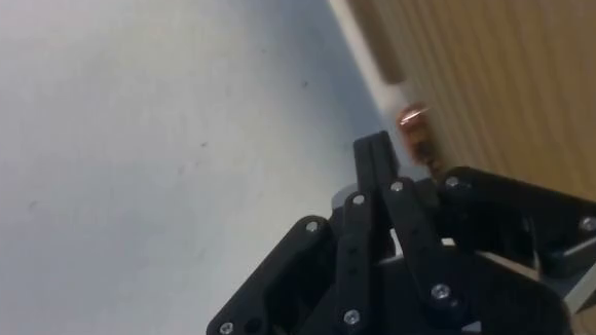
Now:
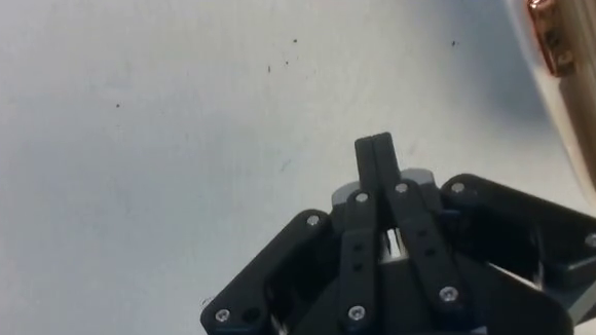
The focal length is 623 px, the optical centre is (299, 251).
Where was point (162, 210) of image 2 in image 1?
[83, 307]
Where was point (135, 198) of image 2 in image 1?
[54, 297]
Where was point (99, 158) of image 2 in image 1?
[19, 259]
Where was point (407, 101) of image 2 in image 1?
[315, 201]
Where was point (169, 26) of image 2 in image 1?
[93, 137]
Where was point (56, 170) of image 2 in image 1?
out of view
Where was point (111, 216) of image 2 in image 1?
[29, 315]
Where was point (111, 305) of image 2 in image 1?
out of view
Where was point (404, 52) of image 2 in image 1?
[310, 160]
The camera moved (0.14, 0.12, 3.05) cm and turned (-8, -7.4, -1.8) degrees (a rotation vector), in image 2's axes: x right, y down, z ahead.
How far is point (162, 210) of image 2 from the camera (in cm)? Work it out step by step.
Same point in image 1: (83, 307)
Lens distortion: small
Corrected for the turn = (83, 307) rotated by (8, 7.4, 1.8) degrees = (170, 214)
Disparity in x = 170 − 162 = 8 px, too small to triangulate
Depth by eye ≈ 54.3 cm
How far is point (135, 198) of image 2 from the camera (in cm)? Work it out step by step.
Same point in image 1: (54, 297)
Lens distortion: small
Corrected for the turn = (54, 297) rotated by (8, 7.4, 1.8) degrees = (143, 203)
Disparity in x = 143 − 135 = 8 px, too small to triangulate
Depth by eye ≈ 53.6 cm
